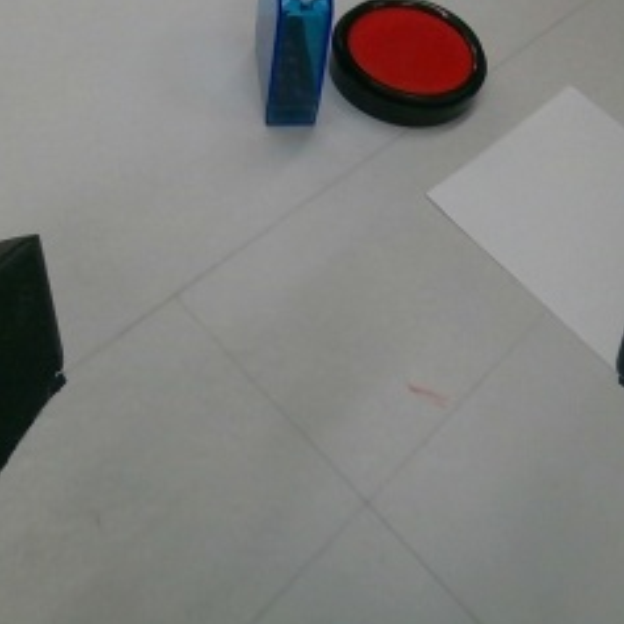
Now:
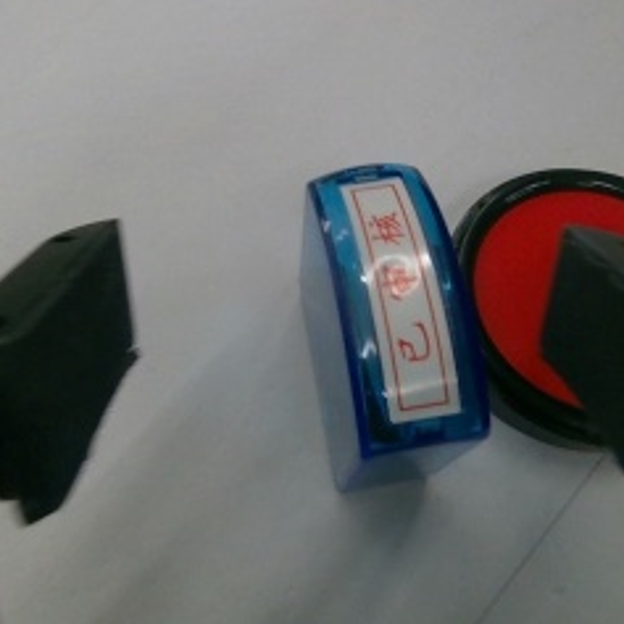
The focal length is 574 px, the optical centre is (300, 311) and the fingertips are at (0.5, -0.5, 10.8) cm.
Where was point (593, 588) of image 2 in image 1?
[394, 177]
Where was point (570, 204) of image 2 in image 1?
[396, 14]
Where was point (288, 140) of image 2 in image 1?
out of view
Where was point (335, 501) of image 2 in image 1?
[265, 130]
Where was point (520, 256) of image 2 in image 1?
[370, 33]
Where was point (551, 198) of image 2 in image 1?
[385, 11]
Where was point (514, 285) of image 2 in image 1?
[367, 44]
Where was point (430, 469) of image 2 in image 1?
[317, 121]
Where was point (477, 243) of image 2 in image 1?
[351, 23]
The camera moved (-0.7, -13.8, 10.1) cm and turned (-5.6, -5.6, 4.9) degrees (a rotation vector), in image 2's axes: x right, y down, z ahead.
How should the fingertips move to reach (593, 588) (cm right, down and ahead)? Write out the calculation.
In image 1: (394, 177)
Lens distortion: small
Corrected for the turn = (394, 177) rotated by (5.6, 5.6, -4.9) degrees = (441, 102)
Disparity in y = 102 - 588 = -486 px
Pixels from centre = 102 - 311 = -209 px
Depth = (focal length · move down - pixels from centre · move ahead) / disparity = (574 · (-13.8) - (-209) · 10.1) / (-486) = (-7921.2 - (-2110.9)) / (-486) = -5810.3 / (-486) = 12.0 cm
Right of the camera = (x - centre x) · depth / focal length = (593 - 300) · 12.0 / 574 = 6.1 cm
Down from the camera = (y - centre y) · depth / focal length = (588 - 311) · 12.0 / 574 = 5.8 cm
Offset = (right, down, depth) - fingertips = (6.1, 5.8, 12.0) - (0.5, -0.5, 10.8) = (5.6, 6.3, 1.2) cm
Would the fingertips close on that exact spot? no
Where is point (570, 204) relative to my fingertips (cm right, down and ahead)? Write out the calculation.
In image 1: (396, 14)
Lens distortion: small
Corrected for the turn = (396, 14) rotated by (5.6, 5.6, -4.9) degrees = (432, -79)
Disparity in y = -79 - 204 = -283 px
Pixels from centre = -79 - 311 = -390 px
Depth = (focal length · move down - pixels from centre · move ahead) / disparity = (574 · (-13.8) - (-390) · 10.1) / (-283) = (-7921.2 - (-3939)) / (-283) = -3982.2 / (-283) = 14.1 cm
Right of the camera = (x - centre x) · depth / focal length = (570 - 300) · 14.1 / 574 = 6.6 cm
Down from the camera = (y - centre y) · depth / focal length = (204 - 311) · 14.1 / 574 = -2.6 cm
Offset = (right, down, depth) - fingertips = (6.6, -2.6, 14.1) - (0.5, -0.5, 10.8) = (6.1, -2.1, 3.3) cm
Would the fingertips close on that exact spot? no
